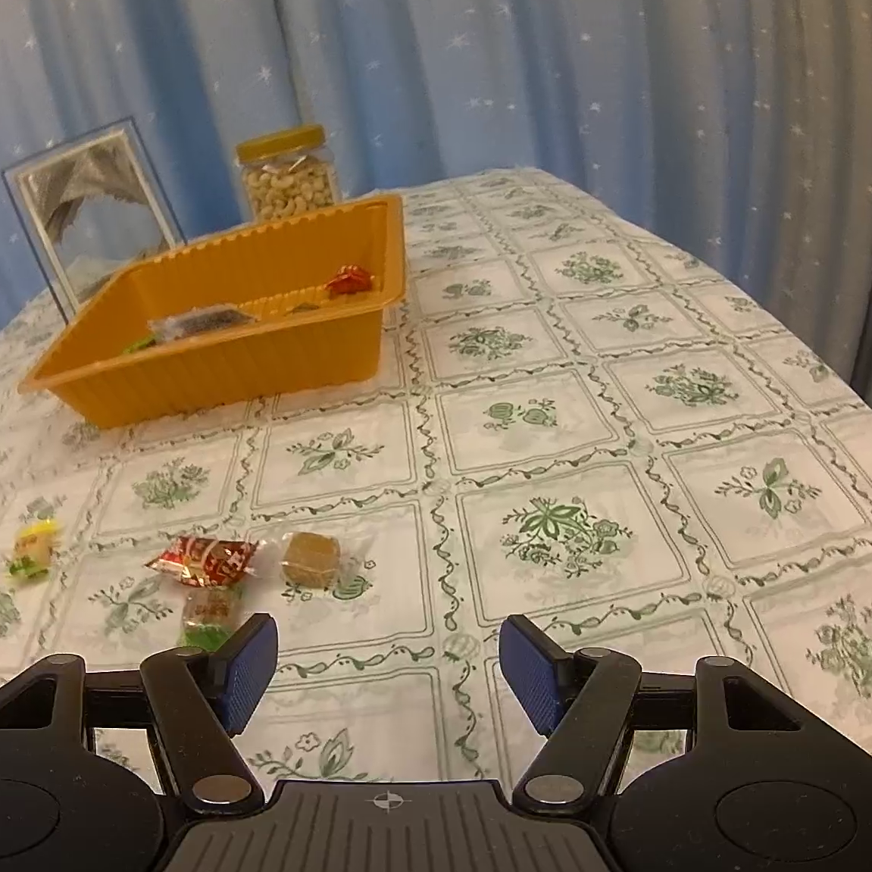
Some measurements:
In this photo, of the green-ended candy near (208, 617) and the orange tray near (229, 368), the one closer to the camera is the green-ended candy.
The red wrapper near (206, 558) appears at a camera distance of 0.234 m.
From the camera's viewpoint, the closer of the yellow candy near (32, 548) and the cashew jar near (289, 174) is the yellow candy.
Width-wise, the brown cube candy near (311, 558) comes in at 0.023 m.
